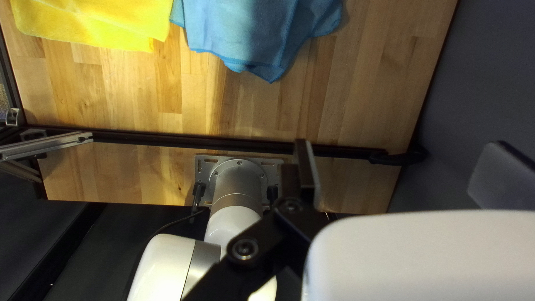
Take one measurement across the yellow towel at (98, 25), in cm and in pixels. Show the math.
Physical size ≈ 24.0 cm
Endpoints: (16, 25), (169, 25)
Apparent size = 169 − 16 = 153 px
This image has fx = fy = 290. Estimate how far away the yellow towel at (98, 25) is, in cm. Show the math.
Depth = focal length × physical size / apparent size = 290 × 24.0 / 153 = 45.5 cm
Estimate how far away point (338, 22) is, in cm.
51.2
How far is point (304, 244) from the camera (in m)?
0.092
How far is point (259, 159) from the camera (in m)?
0.618
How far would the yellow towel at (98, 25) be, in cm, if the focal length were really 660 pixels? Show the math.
Depth = focal length × physical size / apparent size = 660 × 24.0 / 153 = 103.5 cm
